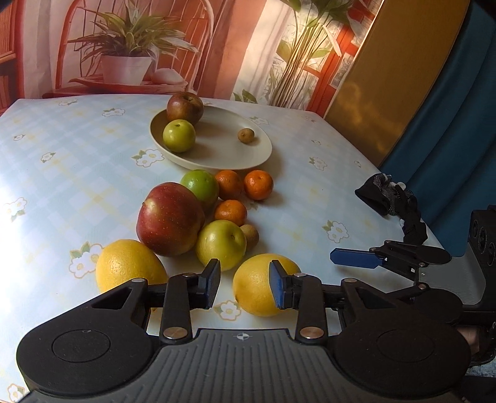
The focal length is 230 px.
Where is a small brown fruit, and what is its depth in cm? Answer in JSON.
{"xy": [246, 135], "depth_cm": 37.5}
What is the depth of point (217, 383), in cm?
4.2
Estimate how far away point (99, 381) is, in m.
0.04
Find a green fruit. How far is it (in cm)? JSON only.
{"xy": [200, 186], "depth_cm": 23.3}
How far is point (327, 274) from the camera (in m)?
0.26
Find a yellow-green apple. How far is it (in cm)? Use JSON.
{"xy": [220, 244], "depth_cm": 19.2}
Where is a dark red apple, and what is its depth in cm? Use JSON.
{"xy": [185, 107], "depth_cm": 32.0}
